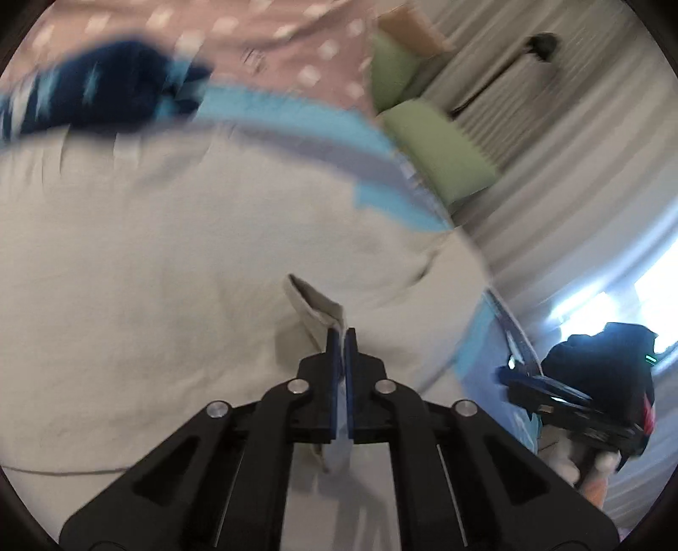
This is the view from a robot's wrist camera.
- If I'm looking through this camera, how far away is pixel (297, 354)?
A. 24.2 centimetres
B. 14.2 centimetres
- B. 14.2 centimetres
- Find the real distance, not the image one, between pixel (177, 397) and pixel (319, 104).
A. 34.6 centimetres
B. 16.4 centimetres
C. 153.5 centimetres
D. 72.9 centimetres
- D. 72.9 centimetres
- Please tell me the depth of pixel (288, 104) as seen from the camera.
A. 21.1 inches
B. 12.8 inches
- A. 21.1 inches
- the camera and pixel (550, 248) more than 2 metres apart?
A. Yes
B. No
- B. No
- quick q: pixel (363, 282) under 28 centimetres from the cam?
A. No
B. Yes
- B. Yes
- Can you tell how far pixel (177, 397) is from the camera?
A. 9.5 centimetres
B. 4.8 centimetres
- A. 9.5 centimetres
